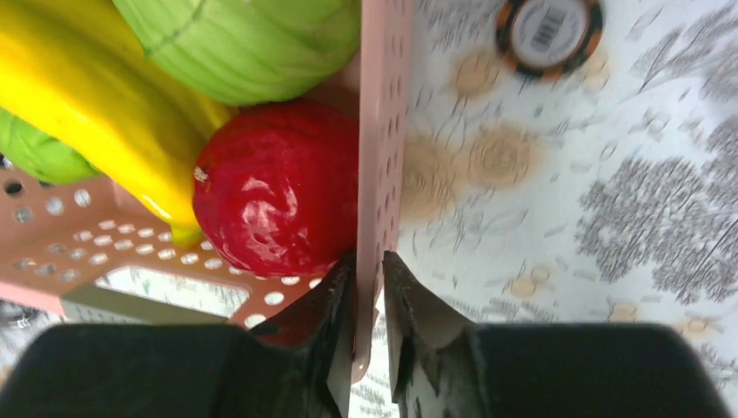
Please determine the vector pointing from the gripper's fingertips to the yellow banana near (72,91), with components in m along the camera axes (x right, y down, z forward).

(-0.105, -0.061, -0.018)

